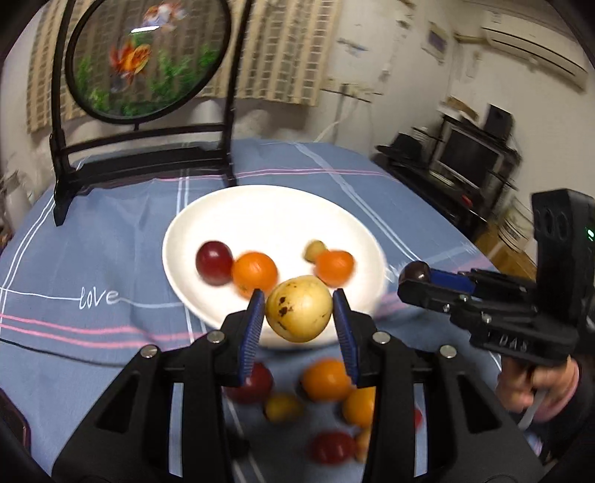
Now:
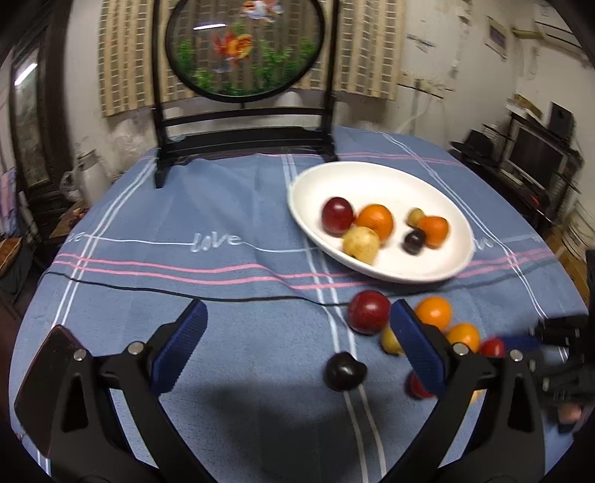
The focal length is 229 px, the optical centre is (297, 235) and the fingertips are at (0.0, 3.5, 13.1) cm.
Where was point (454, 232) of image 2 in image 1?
[361, 268]
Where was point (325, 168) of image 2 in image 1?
[212, 199]
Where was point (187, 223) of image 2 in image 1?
[77, 273]
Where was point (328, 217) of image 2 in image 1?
[203, 265]
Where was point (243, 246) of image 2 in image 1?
[120, 305]
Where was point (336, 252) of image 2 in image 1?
[201, 315]
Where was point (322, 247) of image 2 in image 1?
[188, 310]
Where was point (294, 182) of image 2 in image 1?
[173, 221]
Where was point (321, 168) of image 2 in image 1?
[205, 201]
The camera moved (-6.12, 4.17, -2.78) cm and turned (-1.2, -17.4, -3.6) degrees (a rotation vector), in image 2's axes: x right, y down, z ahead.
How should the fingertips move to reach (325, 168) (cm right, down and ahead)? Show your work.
Same point in image 1: (212, 199)
Lens distortion: too large to triangulate
Depth by eye ≈ 34.6 cm
Right of the camera ≈ 4.5 cm
Down from the camera ≈ -10.6 cm
From the fingertips = (right, down, depth) − fingertips = (4.5, -10.6, 34.6) − (0.0, 3.5, 13.1) = (4.5, -14.1, 21.5) cm
Between the fingers? no
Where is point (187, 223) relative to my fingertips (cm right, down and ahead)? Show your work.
Same point in image 1: (77, 273)
Lens distortion: too large to triangulate
Depth by eye ≈ 27.3 cm
Right of the camera ≈ -14.3 cm
Down from the camera ≈ -1.5 cm
From the fingertips = (right, down, depth) − fingertips = (-14.3, -1.5, 27.3) − (0.0, 3.5, 13.1) = (-14.3, -5.0, 14.2) cm
Between the fingers? no
